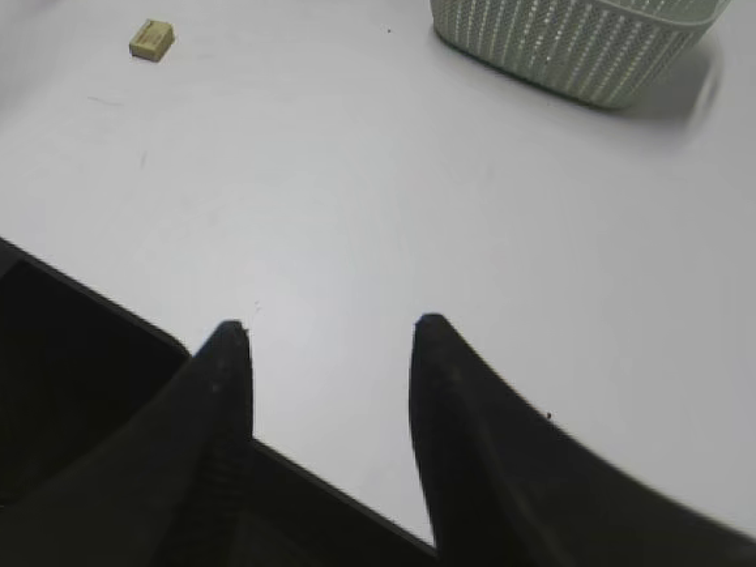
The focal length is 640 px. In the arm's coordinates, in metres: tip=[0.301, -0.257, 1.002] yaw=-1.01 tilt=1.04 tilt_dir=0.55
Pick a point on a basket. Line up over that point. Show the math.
Basket: at (572, 18)
Spot straight below the gripper: (322, 557)
Offset right in the picture ≈ 0.166 m
Offset up in the picture ≈ 0.310 m
Picture right, in the arm's axes = (cos(yaw), sin(yaw)) = (cos(-1.01), sin(-1.01)) = (0.532, -0.847)
Picture up, in the arm's axes = (-sin(yaw), cos(yaw)) = (0.847, 0.532)
Move = offset right * picture right + offset up * picture up = 0.166 * (0.532, -0.847) + 0.310 * (0.847, 0.532) = (0.351, 0.024) m
Goal = tip + move = (0.301, -0.257) + (0.351, 0.024) = (0.652, -0.233) m
Length of the move = sqrt(0.351^2 + 0.024^2) = 0.352 m
Already lined up (within 0.02 m)? 0.352 >= 0.02, so no
